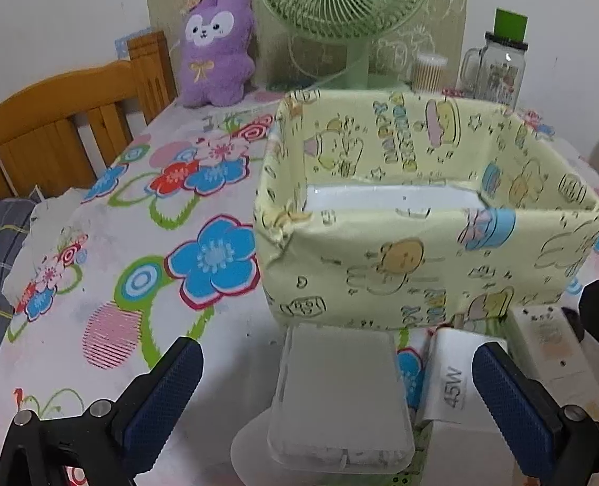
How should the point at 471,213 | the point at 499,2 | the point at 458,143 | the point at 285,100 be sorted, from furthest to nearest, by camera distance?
the point at 499,2, the point at 458,143, the point at 285,100, the point at 471,213

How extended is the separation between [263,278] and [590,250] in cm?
19.2

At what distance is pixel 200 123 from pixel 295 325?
1.258ft

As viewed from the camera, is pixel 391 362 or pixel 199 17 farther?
pixel 199 17

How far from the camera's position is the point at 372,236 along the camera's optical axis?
0.125m

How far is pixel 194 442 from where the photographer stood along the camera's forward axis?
0.154 meters

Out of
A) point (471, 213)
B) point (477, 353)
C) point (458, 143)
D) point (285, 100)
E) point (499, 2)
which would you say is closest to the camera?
point (477, 353)

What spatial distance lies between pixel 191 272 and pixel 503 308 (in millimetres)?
229

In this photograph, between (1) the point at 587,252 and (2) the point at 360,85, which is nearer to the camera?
(1) the point at 587,252

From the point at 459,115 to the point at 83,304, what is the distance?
1.176 ft

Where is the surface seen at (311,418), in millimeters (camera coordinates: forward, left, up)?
(118, -3, -71)

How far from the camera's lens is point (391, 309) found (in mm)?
170

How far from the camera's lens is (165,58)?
51.2 cm

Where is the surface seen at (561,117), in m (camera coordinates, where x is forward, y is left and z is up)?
(0.520, -0.593, 0.297)

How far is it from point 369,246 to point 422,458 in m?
0.104

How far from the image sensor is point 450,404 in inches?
5.27

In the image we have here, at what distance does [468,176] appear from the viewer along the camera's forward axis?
271 millimetres

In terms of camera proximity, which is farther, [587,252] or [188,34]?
[188,34]

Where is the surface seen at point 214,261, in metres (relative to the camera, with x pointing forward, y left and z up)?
(0.251, 0.067, -0.014)

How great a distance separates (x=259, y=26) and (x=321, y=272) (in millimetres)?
536

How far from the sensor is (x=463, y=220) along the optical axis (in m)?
0.122

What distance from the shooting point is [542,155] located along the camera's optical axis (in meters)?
0.177

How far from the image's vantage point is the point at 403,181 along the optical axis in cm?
28.1
